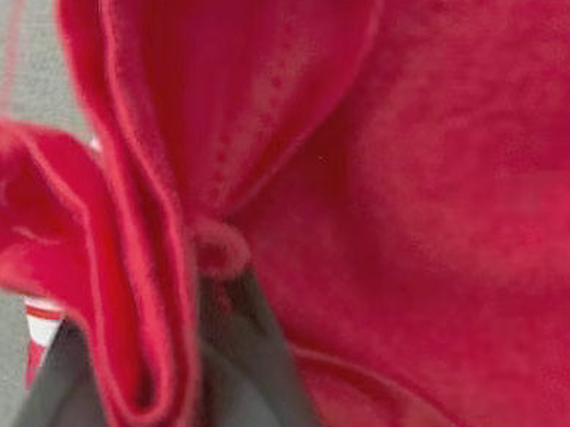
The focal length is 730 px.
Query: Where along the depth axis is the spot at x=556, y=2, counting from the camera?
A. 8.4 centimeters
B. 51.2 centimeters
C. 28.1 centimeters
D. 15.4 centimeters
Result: D.
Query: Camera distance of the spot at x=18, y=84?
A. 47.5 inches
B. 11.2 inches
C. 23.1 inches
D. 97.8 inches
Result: B.
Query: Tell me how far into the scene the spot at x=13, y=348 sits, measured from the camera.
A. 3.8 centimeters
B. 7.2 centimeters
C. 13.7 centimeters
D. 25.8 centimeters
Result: D.
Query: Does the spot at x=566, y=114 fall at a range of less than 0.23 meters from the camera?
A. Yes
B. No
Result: A.
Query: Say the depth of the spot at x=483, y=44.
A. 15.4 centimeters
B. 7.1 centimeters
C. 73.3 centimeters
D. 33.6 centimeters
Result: A.
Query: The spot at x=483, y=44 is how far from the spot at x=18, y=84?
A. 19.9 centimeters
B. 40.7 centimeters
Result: A.
